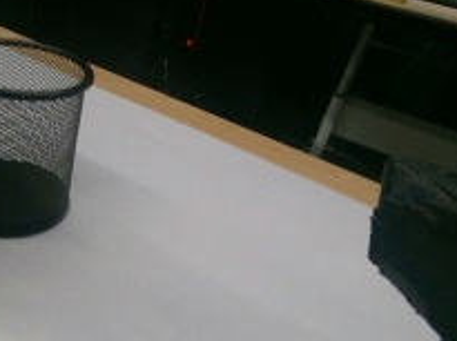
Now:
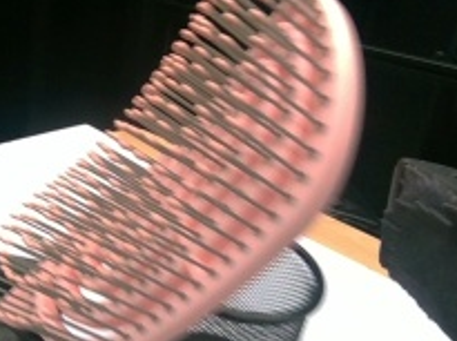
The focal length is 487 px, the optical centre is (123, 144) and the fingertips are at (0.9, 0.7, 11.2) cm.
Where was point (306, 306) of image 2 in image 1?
[75, 87]
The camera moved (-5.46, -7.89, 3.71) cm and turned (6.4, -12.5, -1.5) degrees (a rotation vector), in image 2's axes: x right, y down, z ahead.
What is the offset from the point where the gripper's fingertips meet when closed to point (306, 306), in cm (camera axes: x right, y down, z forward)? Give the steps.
Match in image 1: (75, 87)
Lens distortion: small
Corrected for the turn = (75, 87) rotated by (-6.4, 12.5, 1.5) degrees = (183, 142)
Shift in y = 142 − 306 = -164 px
Pixels from centre = 142 − 144 = -2 px
Depth = (focal length × move down − pixels from centre × move ahead) ÷ shift = (487 × (-7.89) − (-2) × 3.71) ÷ (-164) = (-3842.43 − (-7.42)) ÷ (-164) = -3835.01 ÷ (-164) = 23.4 cm
Right of the camera ≈ 8.9 cm
Down from the camera ≈ 7.9 cm
From the fingertips = (right, down, depth) − fingertips = (8.9, 7.9, 23.4) − (0.9, 0.7, 11.2) = (8.0, 7.2, 12.2) cm
Between the fingers? no
